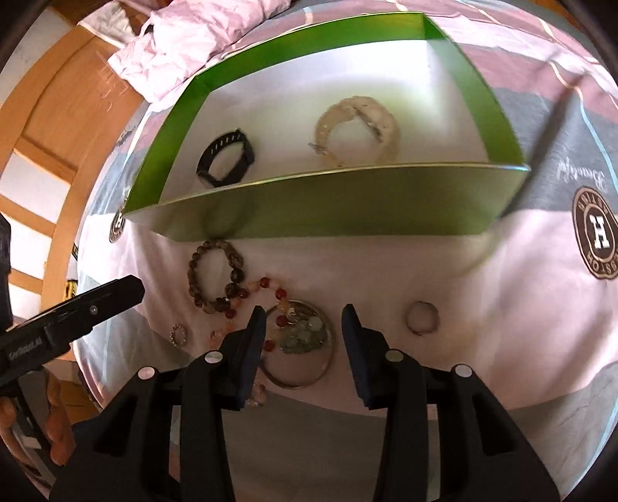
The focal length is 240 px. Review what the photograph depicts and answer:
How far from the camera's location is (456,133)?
0.474ft

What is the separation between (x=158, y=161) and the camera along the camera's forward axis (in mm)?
195

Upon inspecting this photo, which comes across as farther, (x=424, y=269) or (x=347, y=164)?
(x=347, y=164)

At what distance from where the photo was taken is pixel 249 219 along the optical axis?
14.7 cm

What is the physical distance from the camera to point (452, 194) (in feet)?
0.290

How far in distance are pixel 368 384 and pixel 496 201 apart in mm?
98

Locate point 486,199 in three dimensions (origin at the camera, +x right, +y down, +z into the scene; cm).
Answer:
(8.4, -2.4, 8.5)

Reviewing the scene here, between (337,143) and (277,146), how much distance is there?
0.194 feet

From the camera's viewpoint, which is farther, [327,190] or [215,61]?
[215,61]

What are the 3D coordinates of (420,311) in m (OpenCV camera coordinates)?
(0.067, 0.035, 0.125)

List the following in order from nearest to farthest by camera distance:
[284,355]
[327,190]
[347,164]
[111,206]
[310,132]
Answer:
[327,190]
[284,355]
[347,164]
[310,132]
[111,206]

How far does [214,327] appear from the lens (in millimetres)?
175

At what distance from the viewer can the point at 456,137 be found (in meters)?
0.144

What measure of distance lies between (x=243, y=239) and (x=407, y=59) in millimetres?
251

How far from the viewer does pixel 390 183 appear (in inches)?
3.54

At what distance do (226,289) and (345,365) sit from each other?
104 millimetres

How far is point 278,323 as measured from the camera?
14.7cm
